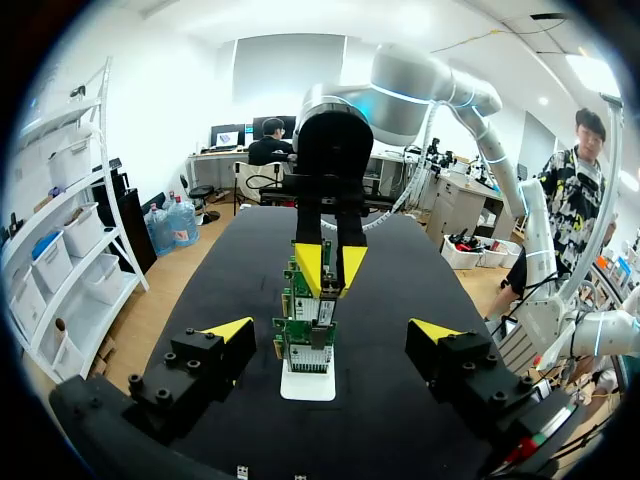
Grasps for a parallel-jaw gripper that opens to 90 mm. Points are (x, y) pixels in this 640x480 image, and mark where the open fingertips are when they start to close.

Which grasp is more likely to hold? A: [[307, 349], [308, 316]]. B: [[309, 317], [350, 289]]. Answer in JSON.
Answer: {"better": "B", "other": "misses"}

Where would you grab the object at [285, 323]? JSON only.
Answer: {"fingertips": [[305, 319], [307, 292]]}

